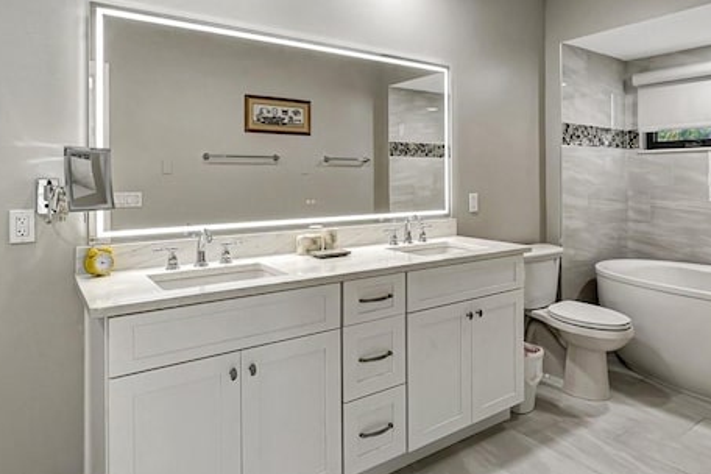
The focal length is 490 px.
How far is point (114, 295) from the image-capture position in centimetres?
158

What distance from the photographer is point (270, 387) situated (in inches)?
68.9

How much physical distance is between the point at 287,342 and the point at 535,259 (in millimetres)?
1822

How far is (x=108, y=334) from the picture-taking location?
1.48 meters

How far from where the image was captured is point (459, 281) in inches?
87.9

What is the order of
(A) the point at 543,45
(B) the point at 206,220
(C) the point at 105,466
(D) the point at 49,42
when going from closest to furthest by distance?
(C) the point at 105,466 < (D) the point at 49,42 < (B) the point at 206,220 < (A) the point at 543,45

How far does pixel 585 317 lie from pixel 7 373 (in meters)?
2.67

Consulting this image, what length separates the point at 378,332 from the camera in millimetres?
1995

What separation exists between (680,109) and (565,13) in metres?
1.12

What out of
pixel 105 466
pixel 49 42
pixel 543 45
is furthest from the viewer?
pixel 543 45

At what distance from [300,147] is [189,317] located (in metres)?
1.08

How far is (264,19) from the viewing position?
2.24 metres

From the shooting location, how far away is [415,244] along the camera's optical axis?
270cm

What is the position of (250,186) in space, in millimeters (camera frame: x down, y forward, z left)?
(-234, 2284, 469)

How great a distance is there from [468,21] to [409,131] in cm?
84

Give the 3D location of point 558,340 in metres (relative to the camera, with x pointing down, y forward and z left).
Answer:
(0.66, 3.10, -1.31)

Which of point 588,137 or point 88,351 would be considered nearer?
point 88,351

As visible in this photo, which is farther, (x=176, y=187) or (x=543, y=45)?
(x=543, y=45)

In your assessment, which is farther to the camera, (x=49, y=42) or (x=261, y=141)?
(x=261, y=141)

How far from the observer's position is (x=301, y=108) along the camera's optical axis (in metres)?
2.38

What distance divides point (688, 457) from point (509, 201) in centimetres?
167

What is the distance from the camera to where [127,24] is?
77.0 inches

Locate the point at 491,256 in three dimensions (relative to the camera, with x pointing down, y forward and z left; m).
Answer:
(0.09, 2.33, -0.66)
